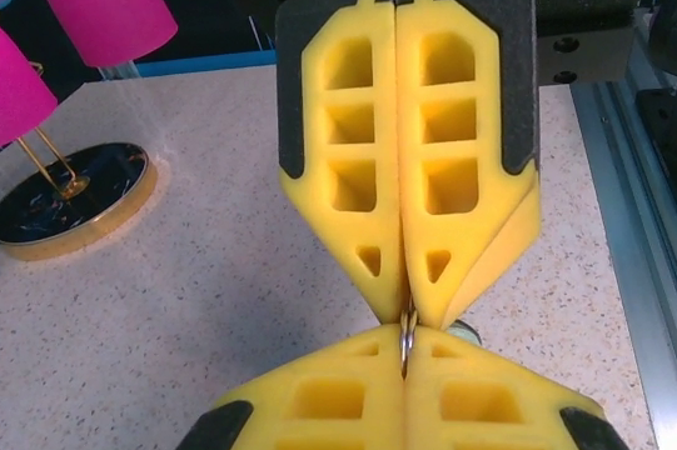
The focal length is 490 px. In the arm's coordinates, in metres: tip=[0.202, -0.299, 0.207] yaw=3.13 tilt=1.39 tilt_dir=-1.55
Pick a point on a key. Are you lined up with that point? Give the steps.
Key: at (407, 336)
Where the gripper would land if lowered vertically: (405, 354)
Offset right in the image ≈ 0.002 m
Offset up in the image ≈ -0.003 m
Image right, in the arm's axes = (cos(yaw), sin(yaw)) = (cos(3.13), sin(3.13)) = (-1.000, 0.012)
Image up, in the arm's axes = (-sin(yaw), cos(yaw)) = (-0.012, -1.000)
Move = offset right * image right + offset up * image up = 0.002 * (-1.000, 0.012) + (-0.003) * (-0.012, -1.000) = (-0.002, 0.003) m
Target = tip + move = (0.202, -0.299) + (-0.002, 0.003) = (0.200, -0.296) m
Length of the move = sqrt((-0.002)^2 + 0.003^2) = 0.004 m
Lined up (within 0.02 m)? 0.004 < 0.02, so yes
